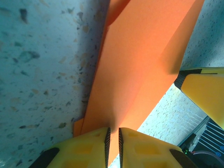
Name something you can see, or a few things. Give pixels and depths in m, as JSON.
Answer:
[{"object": "orange paper", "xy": [140, 63], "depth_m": 0.079}]

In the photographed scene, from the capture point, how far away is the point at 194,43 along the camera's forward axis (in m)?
0.13

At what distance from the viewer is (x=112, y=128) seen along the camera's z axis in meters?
0.09

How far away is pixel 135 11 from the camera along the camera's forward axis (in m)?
0.06

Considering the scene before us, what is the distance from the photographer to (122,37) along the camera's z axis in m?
0.06

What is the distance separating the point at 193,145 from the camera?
1.713ft

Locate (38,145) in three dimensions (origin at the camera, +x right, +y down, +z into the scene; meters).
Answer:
(-0.034, 0.028, 0.062)

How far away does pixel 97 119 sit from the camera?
0.08m

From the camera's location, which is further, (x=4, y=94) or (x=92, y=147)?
(x=92, y=147)

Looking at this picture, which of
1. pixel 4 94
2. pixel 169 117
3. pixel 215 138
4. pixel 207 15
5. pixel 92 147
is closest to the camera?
pixel 4 94

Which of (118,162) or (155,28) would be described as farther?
(118,162)

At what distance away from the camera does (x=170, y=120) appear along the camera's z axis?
18.7 centimetres

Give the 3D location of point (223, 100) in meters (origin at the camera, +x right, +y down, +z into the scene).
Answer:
(0.072, 0.011, 0.087)

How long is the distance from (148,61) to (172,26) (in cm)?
2.8

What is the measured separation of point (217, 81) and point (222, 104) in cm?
1.5

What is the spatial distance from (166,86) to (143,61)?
0.06 m

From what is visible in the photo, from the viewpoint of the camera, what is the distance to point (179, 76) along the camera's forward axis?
13.0cm

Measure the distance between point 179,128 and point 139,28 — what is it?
24.7 cm
